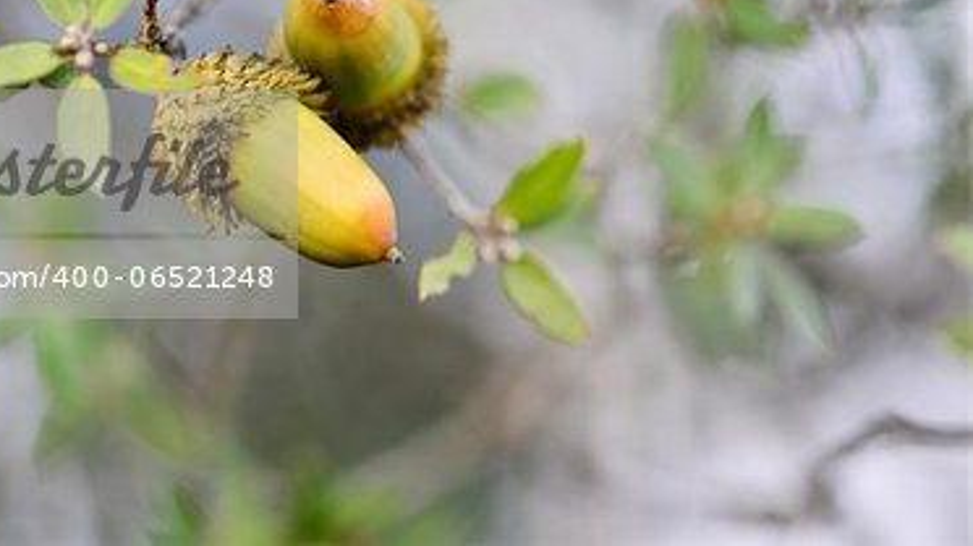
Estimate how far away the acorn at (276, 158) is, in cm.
30.2
